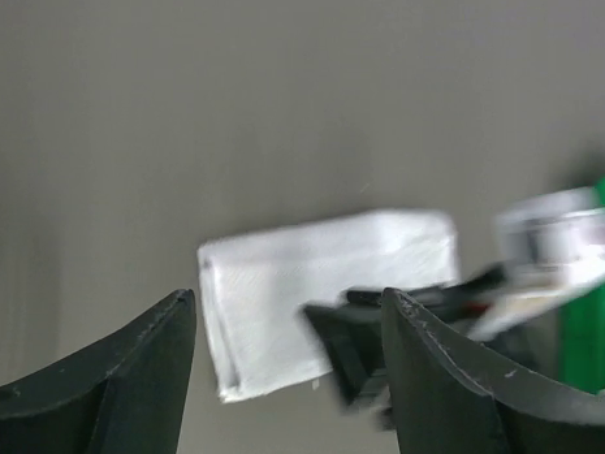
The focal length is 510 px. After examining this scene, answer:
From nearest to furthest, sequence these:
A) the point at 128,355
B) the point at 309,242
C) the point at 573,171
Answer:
the point at 128,355 < the point at 309,242 < the point at 573,171

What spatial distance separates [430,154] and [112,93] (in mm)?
313

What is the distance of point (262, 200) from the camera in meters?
0.438

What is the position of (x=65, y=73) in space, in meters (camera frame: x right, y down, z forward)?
(-0.177, -0.115, 0.374)

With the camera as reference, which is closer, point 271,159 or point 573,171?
point 271,159

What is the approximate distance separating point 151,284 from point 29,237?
0.093m

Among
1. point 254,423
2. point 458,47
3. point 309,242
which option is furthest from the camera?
point 458,47

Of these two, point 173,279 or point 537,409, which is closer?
point 537,409

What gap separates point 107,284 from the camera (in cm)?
37.4

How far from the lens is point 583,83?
0.659m

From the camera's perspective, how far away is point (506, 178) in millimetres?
578

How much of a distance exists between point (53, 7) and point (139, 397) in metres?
0.376

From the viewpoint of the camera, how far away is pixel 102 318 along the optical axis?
370 mm

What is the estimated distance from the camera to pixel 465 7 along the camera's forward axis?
57.3cm

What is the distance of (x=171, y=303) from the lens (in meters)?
0.126

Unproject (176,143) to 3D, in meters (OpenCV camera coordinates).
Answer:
(-0.102, -0.067, 0.408)

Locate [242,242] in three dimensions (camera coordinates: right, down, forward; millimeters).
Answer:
(-50, 13, 424)

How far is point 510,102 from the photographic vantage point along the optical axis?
0.592 meters

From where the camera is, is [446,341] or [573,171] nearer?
[446,341]

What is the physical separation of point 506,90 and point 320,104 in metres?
0.251

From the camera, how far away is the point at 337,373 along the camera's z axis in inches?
11.90

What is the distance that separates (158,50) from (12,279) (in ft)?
0.684

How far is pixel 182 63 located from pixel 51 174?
0.139 metres
